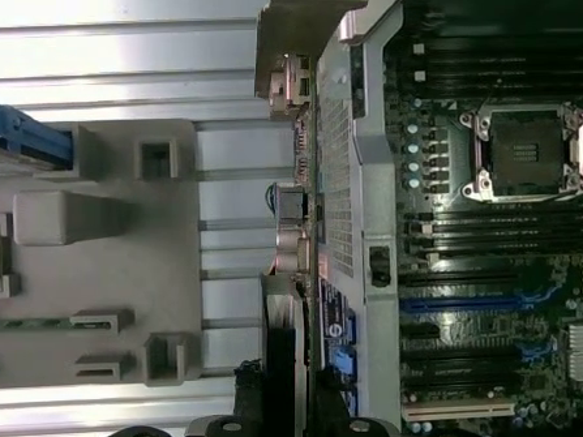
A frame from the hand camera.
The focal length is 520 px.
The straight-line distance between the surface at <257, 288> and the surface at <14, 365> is 0.200 m.
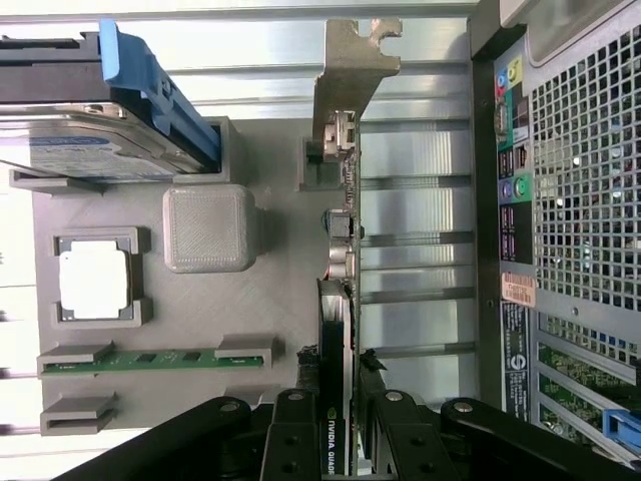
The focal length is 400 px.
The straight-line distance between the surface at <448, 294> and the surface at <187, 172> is 0.190 m.
